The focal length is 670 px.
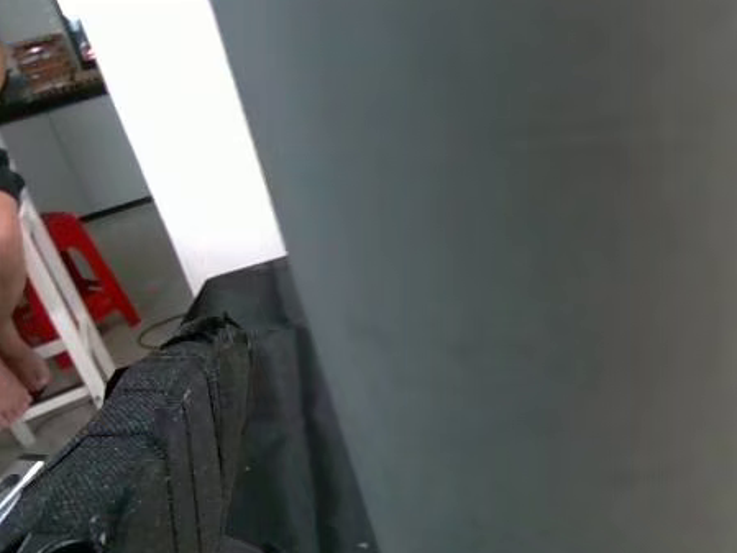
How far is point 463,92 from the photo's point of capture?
4.1 centimetres

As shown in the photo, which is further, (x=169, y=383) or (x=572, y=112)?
(x=169, y=383)

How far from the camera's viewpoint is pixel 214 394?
8.6 centimetres

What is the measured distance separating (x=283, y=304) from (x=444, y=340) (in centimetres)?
47.0

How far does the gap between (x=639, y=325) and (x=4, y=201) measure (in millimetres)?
1456

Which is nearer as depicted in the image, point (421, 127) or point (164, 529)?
point (421, 127)

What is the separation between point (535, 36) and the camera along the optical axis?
0.128ft

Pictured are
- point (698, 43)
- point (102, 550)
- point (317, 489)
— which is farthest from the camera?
point (317, 489)

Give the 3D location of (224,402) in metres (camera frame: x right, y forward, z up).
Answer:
(-0.019, 0.089, -0.017)

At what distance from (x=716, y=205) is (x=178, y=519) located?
0.062m

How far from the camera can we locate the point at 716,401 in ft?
0.151

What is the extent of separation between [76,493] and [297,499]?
25.6cm

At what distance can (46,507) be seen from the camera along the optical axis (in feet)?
0.213

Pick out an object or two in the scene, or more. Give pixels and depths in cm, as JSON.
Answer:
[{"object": "leg", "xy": [573, 278], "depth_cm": 4.3}]

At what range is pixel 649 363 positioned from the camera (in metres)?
0.045

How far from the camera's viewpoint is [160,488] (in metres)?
0.070

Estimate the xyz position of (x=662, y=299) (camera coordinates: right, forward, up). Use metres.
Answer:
(0.020, 0.043, -0.002)

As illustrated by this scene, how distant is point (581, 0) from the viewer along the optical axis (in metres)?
0.038
